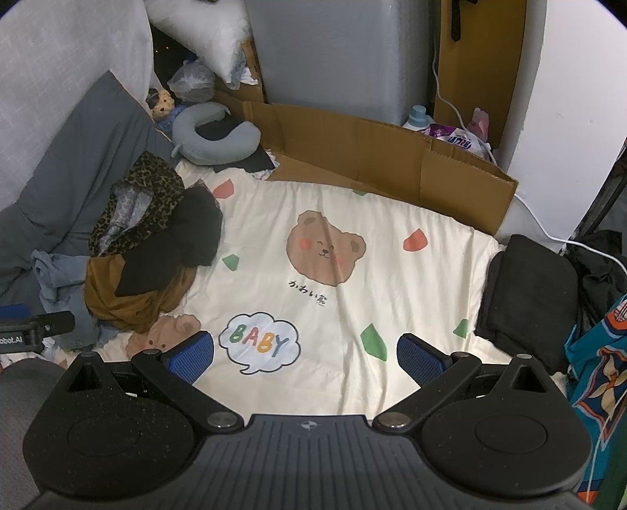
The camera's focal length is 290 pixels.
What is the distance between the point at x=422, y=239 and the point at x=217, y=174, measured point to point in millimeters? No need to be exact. 621
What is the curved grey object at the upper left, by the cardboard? It is a grey U-shaped neck pillow.
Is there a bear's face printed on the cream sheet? Yes, a brown bear's face is printed on it.
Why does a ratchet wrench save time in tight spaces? It turns the fastener in one direction and swings back freely, so it needn't be lifted off and reset.
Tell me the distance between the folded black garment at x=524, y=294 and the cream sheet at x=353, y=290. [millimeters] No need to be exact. 403
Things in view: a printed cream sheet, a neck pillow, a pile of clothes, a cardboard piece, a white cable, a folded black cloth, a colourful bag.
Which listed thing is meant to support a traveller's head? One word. Pillow
